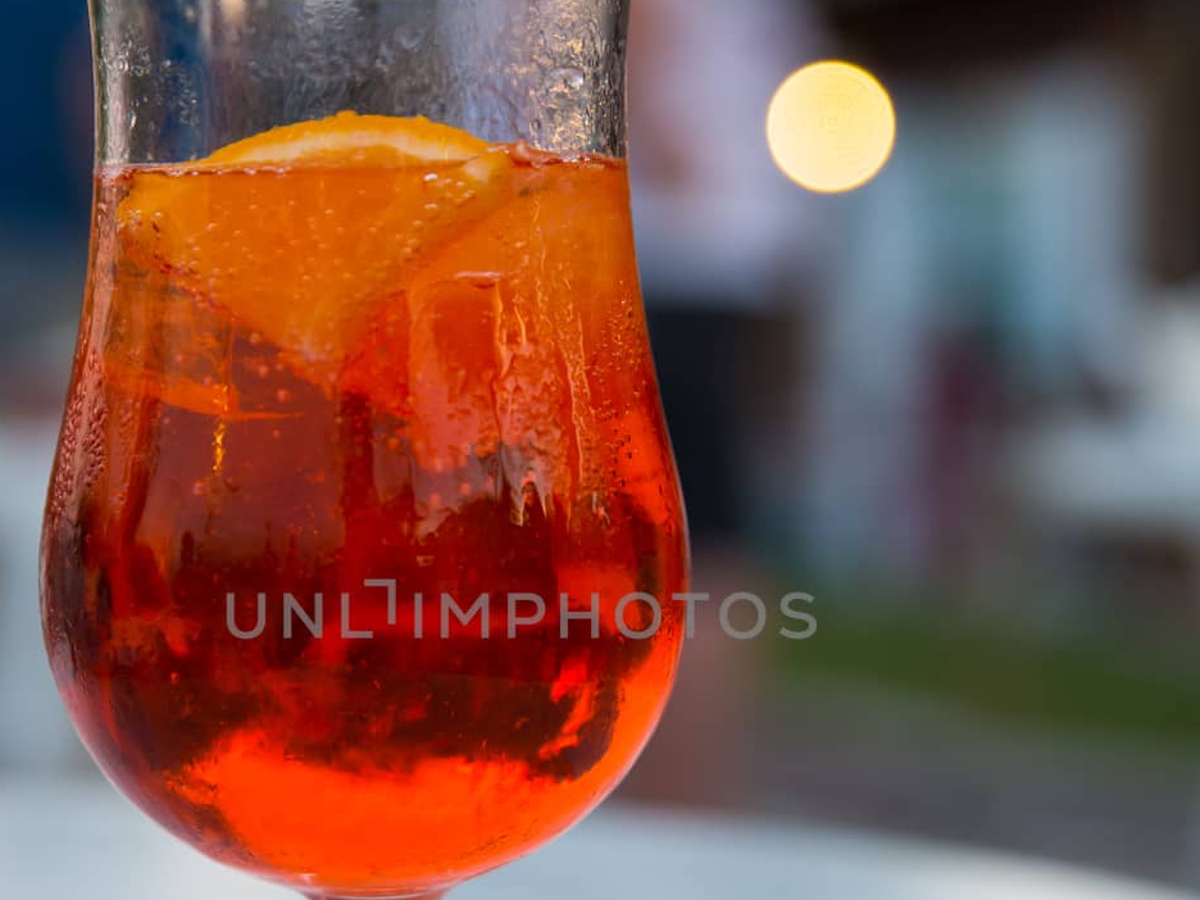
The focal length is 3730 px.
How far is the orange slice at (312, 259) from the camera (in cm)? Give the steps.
Endpoints: (118, 202), (504, 202)
Real span ≈ 4.7 cm
Span in the image = 504 - 118 = 386 px
Distance = focal length × real span / span in the image = 3730 × 4.7 / 386 = 45.4 cm
